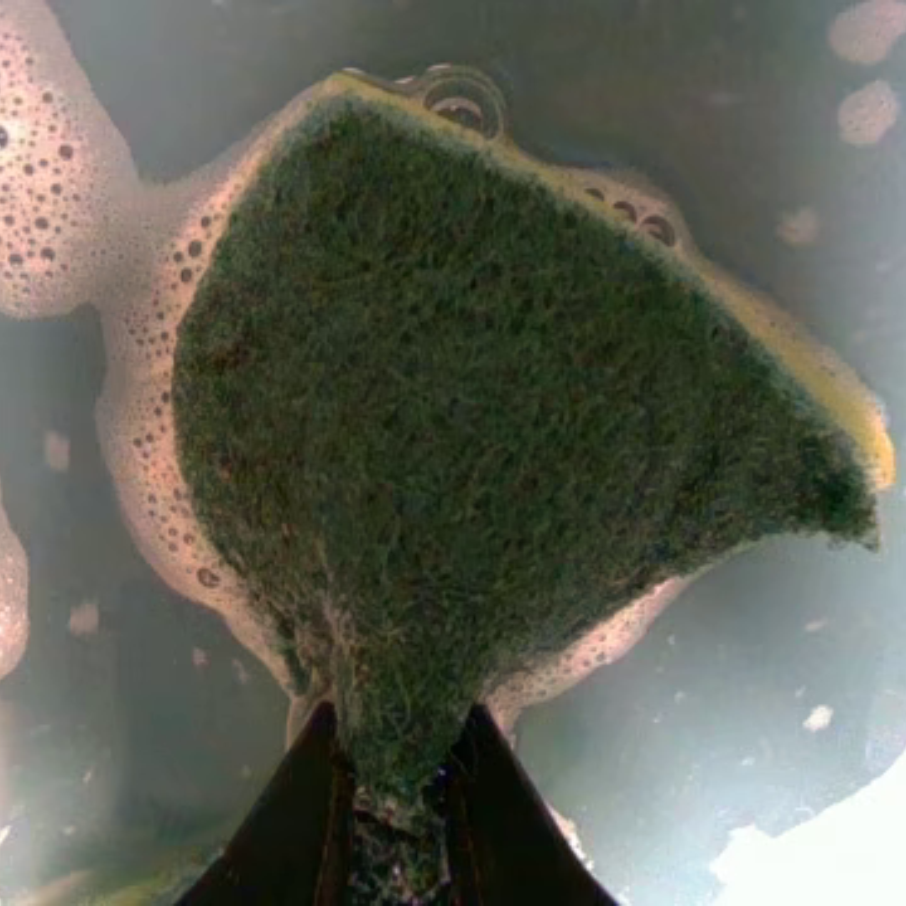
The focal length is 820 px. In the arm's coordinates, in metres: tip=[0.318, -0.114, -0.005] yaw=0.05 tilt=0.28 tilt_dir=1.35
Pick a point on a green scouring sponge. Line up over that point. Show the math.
Green scouring sponge: at (497, 426)
Where the gripper would land: (390, 743)
Offset right in the image ≈ 0.010 m
Offset up in the image ≈ 0.039 m
Image right, in the arm's axes = (cos(yaw), sin(yaw)) = (cos(0.05), sin(0.05)) = (0.999, 0.050)
Image up, in the arm's axes = (-sin(yaw), cos(yaw)) = (-0.050, 0.999)
Move = offset right × image right + offset up × image up = 0.010 × (0.999, 0.050) + 0.039 × (-0.050, 0.999) = (0.008, 0.039) m
Goal = tip + move = (0.318, -0.114) + (0.008, 0.039) = (0.326, -0.075) m
Distance to move = √(0.008² + 0.039²) = 0.040 m
Already lined up (within 0.02 m)? 0.040 ≥ 0.02, so no
